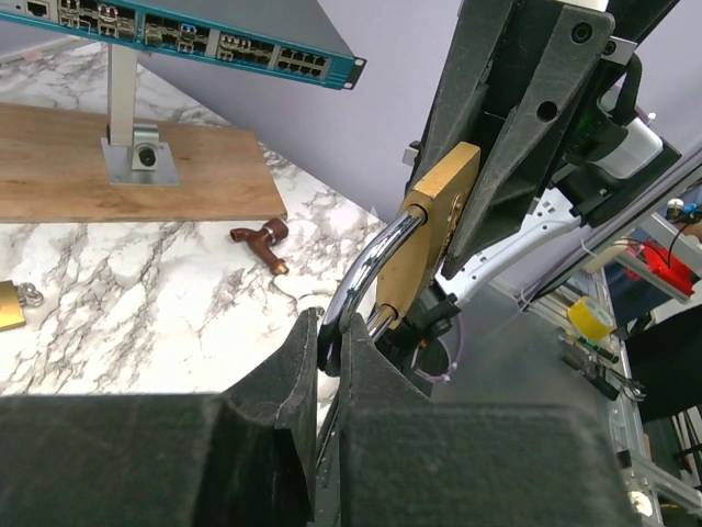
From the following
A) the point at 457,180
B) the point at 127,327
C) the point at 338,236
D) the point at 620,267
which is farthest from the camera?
the point at 620,267

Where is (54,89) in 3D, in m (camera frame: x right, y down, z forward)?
(-0.492, -0.294, 0.697)

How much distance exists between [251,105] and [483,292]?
1.961ft

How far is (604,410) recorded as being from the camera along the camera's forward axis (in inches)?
32.50

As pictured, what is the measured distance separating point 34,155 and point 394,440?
0.73m

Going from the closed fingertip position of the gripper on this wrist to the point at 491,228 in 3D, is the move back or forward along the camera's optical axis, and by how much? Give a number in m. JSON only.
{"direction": "forward", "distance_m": 0.063}

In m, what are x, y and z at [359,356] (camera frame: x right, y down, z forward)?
(0.001, 0.021, 0.102)

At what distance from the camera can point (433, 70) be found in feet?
2.33

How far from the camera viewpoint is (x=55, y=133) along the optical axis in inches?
24.75

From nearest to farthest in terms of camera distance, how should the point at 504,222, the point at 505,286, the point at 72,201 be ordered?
the point at 504,222 → the point at 72,201 → the point at 505,286

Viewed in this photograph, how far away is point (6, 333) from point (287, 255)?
14.82 inches

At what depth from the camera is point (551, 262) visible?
2.812 ft

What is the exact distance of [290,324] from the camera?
628 mm

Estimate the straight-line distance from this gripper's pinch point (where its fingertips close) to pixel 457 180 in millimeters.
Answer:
68

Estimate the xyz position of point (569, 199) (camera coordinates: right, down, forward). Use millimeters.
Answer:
(269, -86, 531)

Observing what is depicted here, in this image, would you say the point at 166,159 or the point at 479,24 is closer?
the point at 479,24

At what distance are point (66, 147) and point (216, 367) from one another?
1.306ft

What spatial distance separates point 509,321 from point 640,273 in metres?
0.69

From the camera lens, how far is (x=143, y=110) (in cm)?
76.3

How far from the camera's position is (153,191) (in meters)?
0.64

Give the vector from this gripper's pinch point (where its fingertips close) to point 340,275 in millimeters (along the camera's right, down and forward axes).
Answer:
(-16, -8, 585)

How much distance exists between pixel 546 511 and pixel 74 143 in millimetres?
768

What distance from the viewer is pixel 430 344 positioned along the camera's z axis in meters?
0.67

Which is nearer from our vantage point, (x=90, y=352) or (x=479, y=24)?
(x=479, y=24)

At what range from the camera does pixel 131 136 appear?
23.71 inches

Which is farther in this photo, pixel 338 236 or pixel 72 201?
pixel 338 236

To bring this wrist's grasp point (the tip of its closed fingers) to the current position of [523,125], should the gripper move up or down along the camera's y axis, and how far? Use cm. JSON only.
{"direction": "up", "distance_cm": 7.9}
